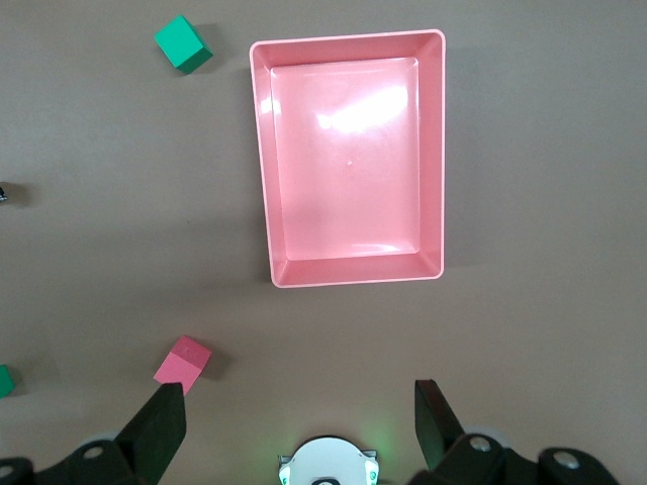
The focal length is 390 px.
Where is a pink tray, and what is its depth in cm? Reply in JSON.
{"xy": [351, 106], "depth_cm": 58.5}
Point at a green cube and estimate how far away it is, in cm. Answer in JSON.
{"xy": [178, 39], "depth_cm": 52.1}
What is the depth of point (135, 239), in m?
0.639
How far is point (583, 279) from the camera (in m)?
0.652
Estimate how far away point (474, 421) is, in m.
0.725
